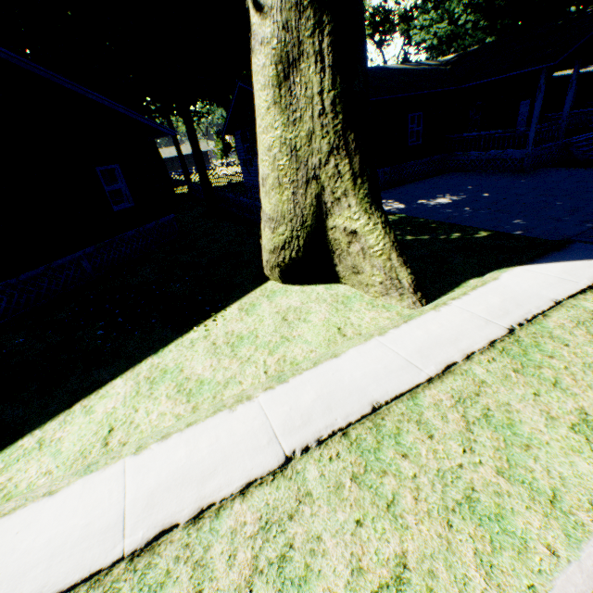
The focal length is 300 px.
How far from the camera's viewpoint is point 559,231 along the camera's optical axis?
317 inches

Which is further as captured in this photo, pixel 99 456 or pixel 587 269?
pixel 587 269

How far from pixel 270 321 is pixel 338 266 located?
2.15 m

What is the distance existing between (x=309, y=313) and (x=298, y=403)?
2.51 meters

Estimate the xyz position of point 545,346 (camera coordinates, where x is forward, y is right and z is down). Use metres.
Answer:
(4.31, 3.62, 0.72)

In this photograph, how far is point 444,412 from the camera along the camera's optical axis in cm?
362

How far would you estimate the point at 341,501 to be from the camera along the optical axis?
9.60ft

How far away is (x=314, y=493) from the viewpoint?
9.95 feet

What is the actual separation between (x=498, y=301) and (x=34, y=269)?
12340 mm

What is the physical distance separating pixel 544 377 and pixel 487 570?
2527 millimetres

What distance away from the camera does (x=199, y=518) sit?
3.00 metres

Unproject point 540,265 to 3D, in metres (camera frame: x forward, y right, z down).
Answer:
(6.39, 5.26, -0.67)

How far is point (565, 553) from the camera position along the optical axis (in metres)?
2.34

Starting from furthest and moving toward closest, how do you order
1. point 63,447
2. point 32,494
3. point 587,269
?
1. point 587,269
2. point 63,447
3. point 32,494

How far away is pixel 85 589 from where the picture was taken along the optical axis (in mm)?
2627

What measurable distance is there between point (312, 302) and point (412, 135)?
18.8 meters

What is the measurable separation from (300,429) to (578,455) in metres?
2.87

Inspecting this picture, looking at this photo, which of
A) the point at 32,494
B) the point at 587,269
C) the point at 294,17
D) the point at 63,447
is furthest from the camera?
the point at 587,269

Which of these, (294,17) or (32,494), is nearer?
(32,494)

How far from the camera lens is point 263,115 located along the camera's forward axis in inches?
257

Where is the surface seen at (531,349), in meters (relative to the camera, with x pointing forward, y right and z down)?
(4.29, 3.40, 0.77)

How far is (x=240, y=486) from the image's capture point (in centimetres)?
322

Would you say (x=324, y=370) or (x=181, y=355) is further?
(x=181, y=355)
